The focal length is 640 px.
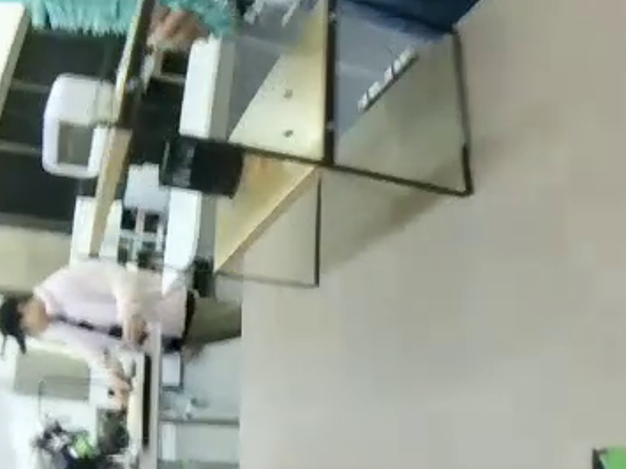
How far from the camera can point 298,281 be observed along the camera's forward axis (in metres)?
1.034

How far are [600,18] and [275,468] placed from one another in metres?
0.865

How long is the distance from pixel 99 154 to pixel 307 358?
453 millimetres

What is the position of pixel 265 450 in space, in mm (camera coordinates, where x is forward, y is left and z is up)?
(1094, 92, -386)

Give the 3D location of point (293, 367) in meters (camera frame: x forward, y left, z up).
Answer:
(1.007, 0.034, -0.214)

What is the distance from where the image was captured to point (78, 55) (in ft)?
19.477

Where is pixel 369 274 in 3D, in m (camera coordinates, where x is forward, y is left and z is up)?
(0.805, -0.072, -0.050)

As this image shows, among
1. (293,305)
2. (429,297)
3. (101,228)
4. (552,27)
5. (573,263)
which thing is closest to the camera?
(573,263)

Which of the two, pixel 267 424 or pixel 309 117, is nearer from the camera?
pixel 309 117

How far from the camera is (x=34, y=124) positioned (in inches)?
225.39

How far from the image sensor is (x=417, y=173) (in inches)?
28.44

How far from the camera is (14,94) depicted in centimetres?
566.1

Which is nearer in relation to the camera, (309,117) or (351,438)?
(309,117)

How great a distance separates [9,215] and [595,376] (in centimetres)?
601.9

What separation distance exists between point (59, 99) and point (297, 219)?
536mm

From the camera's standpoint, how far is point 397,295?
2.383ft

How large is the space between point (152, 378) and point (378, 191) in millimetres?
1819

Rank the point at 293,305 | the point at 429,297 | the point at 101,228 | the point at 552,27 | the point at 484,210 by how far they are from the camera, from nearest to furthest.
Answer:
1. the point at 552,27
2. the point at 484,210
3. the point at 429,297
4. the point at 101,228
5. the point at 293,305

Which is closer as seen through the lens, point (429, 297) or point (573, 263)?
point (573, 263)

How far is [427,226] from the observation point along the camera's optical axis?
68.6cm

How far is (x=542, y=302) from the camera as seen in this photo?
0.495m

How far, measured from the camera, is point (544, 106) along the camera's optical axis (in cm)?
52.5

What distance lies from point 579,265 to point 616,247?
4.0cm
